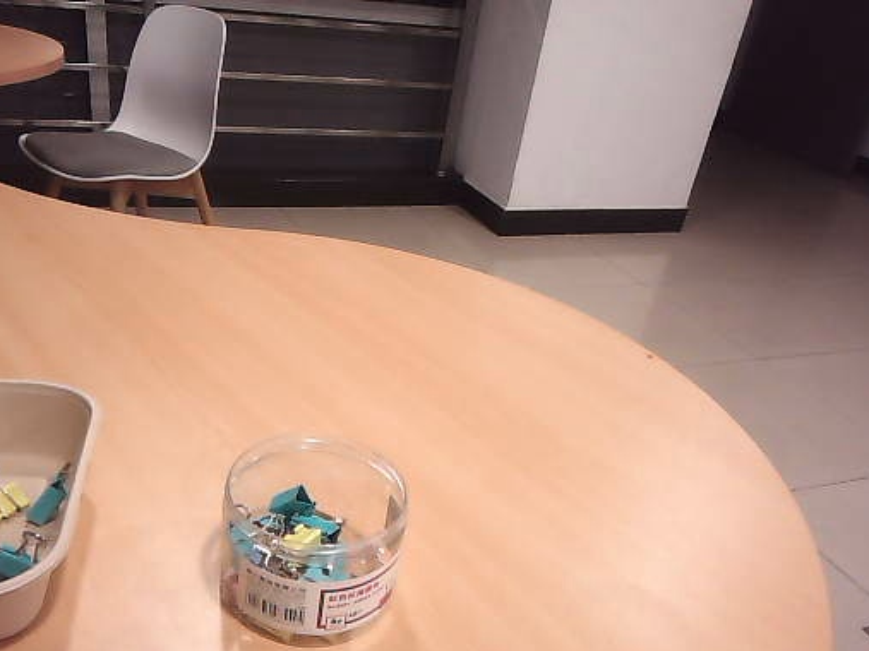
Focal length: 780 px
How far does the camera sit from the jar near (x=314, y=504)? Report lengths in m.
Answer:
0.457m
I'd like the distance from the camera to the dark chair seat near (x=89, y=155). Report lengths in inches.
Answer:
84.7in
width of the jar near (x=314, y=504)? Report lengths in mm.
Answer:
91mm
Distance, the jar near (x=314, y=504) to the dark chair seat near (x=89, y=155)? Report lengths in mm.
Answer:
1983mm
